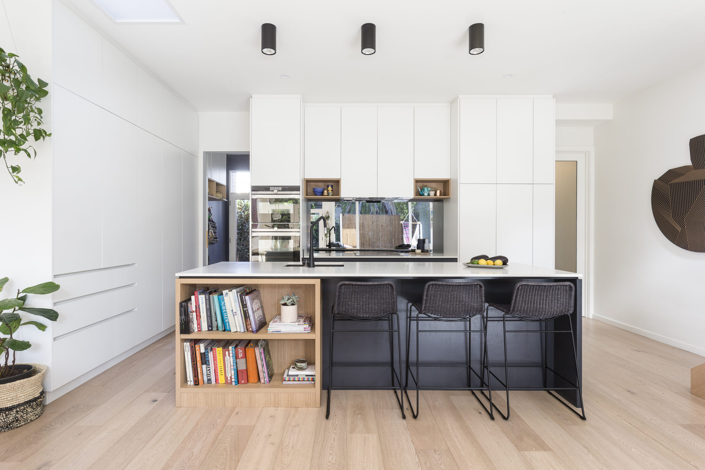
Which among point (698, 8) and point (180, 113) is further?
point (180, 113)

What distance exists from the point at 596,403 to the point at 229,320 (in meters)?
2.51

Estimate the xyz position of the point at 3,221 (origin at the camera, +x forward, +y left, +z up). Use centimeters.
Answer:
(232, 228, 9)

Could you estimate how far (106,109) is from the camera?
2.88 metres

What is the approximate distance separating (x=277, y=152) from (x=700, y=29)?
3941 millimetres

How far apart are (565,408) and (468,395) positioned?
60cm

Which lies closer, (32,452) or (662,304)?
(32,452)

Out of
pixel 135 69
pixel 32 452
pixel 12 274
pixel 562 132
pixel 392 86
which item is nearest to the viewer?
pixel 32 452

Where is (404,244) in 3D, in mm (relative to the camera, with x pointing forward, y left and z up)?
(4867, -714, -124)

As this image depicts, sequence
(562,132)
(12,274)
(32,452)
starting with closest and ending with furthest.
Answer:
1. (32,452)
2. (12,274)
3. (562,132)

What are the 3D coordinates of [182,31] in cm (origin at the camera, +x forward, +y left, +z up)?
(286, 136, 163)

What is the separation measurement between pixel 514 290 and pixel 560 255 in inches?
140

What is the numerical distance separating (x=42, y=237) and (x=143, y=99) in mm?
1733

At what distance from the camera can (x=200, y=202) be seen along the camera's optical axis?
4.80 meters

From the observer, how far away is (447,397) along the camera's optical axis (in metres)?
2.49

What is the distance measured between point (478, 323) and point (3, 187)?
131 inches

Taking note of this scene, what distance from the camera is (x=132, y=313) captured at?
327 centimetres

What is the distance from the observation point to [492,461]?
177cm

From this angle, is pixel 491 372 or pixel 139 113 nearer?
pixel 491 372

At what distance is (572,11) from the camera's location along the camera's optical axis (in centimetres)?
260

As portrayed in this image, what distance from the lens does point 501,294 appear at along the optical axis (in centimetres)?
257

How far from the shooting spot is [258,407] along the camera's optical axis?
234 cm

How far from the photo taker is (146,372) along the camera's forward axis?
293 cm
